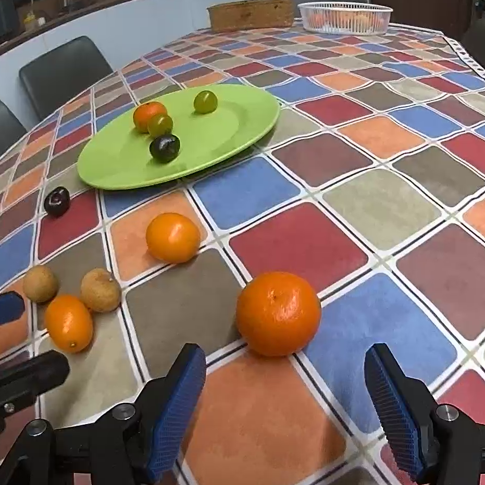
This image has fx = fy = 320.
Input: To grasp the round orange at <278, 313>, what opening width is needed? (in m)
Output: 0.039 metres
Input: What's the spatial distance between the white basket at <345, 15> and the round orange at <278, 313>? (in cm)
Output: 78.1 centimetres
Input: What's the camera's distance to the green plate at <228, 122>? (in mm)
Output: 313 millimetres
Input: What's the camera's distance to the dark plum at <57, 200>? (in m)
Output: 0.239 metres
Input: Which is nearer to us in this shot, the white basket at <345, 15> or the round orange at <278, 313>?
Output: the round orange
